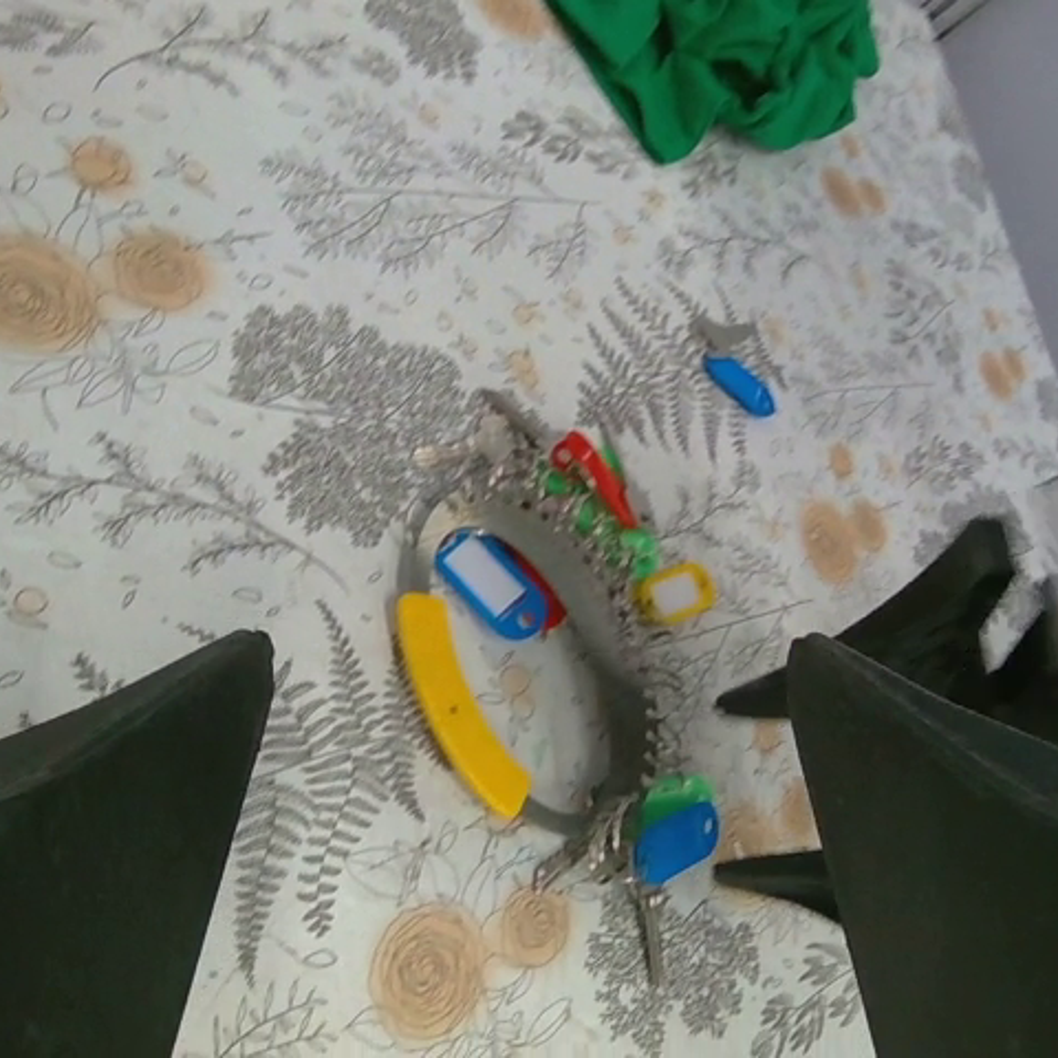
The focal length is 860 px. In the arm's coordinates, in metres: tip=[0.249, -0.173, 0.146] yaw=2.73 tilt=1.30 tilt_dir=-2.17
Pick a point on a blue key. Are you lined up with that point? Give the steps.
Blue key: at (668, 847)
Spot straight below the gripper: (268, 738)
Offset right in the image ≈ 0.146 m
Offset up in the image ≈ -0.029 m
Image right, in the arm's axes = (cos(yaw), sin(yaw)) = (cos(2.73), sin(2.73)) = (-0.916, 0.400)
Image up, in the arm's axes = (-sin(yaw), cos(yaw)) = (-0.400, -0.916)
Move = offset right × image right + offset up × image up = 0.146 × (-0.916, 0.400) + (-0.029) × (-0.400, -0.916) = (-0.122, 0.085) m
Target = tip + move = (0.249, -0.173) + (-0.122, 0.085) = (0.127, -0.088) m
Distance to move = √((-0.122)² + 0.085²) = 0.149 m
Lined up (within 0.02 m)? 0.149 ≥ 0.02, so no
